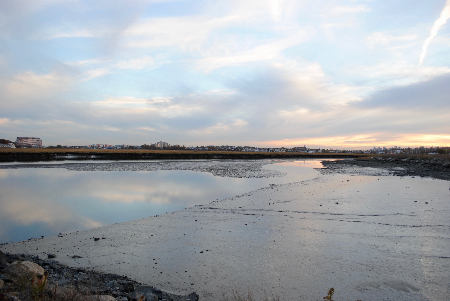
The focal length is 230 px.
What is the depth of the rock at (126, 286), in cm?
416.4
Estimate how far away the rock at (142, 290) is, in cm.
417.6
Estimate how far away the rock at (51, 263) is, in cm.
507.8
